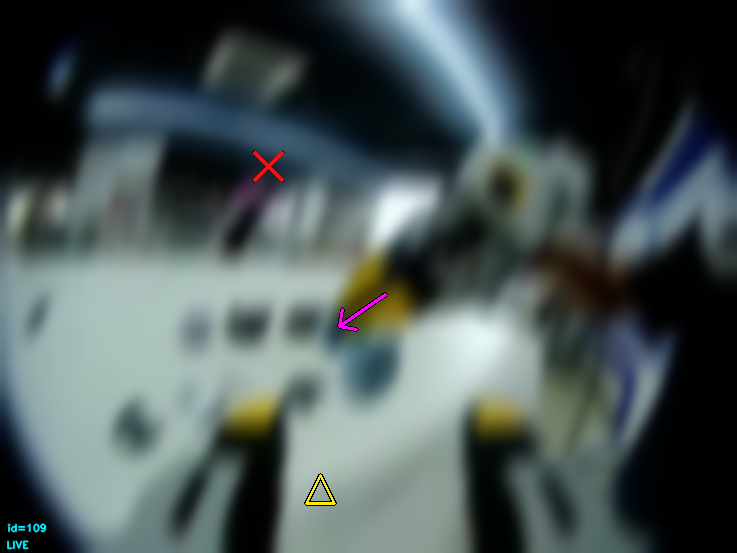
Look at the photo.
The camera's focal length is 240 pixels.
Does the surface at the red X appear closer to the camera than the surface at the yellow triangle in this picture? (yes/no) no
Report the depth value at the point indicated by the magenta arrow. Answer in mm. 148 mm
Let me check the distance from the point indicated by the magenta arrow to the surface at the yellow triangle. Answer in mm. 119 mm
